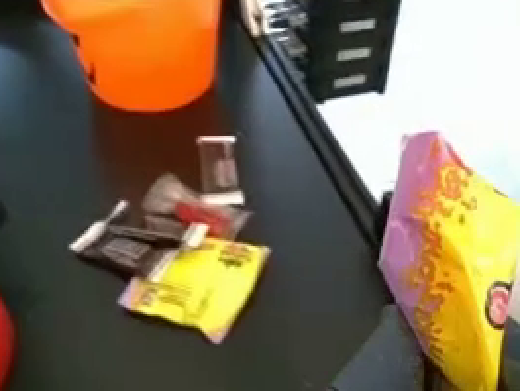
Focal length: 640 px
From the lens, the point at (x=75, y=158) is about 53.2 cm away.
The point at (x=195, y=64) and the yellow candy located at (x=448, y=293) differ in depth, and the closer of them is the yellow candy located at (x=448, y=293).
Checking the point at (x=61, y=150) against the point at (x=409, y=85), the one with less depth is the point at (x=61, y=150).
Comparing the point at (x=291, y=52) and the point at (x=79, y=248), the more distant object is the point at (x=291, y=52).
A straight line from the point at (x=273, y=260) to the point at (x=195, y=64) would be 19.9 cm long.
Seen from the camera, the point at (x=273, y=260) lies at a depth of 45.9 cm.
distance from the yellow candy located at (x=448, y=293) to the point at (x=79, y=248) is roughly 40.8 cm
